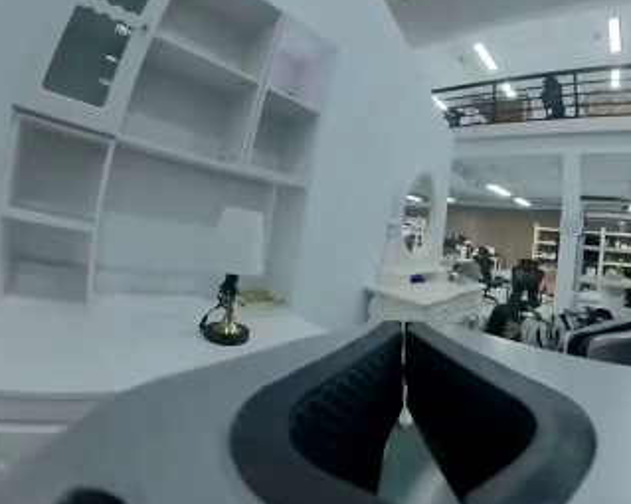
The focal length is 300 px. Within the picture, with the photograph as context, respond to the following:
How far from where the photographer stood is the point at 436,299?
5.442ft

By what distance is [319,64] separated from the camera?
1.206 metres

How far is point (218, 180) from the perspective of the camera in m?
1.220

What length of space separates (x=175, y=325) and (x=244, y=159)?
56.9cm

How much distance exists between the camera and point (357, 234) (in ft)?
5.782

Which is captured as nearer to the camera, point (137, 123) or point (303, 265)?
point (137, 123)

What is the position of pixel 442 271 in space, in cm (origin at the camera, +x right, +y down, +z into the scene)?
(96.4, 18.3, 221.7)

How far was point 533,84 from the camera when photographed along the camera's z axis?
10.868ft

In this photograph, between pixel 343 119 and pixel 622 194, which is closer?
pixel 343 119

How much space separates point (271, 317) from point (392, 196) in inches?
46.64

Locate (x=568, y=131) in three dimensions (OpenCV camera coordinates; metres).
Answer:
(3.202, -1.438, 2.713)

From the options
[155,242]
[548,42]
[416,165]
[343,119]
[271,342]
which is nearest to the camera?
[271,342]

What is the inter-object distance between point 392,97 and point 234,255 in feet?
5.148

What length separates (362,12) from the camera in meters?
1.465

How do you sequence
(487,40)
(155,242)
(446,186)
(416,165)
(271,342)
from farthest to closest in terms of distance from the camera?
(487,40)
(446,186)
(416,165)
(155,242)
(271,342)

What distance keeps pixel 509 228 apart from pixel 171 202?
216.54 inches

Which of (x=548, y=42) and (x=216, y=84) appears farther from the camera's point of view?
(x=548, y=42)

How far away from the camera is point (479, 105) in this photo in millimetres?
3869

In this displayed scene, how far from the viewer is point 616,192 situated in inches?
126.08

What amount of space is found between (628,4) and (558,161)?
298.2cm

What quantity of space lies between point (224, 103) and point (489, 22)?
5067 mm

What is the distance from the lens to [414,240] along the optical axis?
7.056 ft

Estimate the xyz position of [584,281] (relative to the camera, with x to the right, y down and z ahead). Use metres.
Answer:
(3.352, 0.584, 2.924)
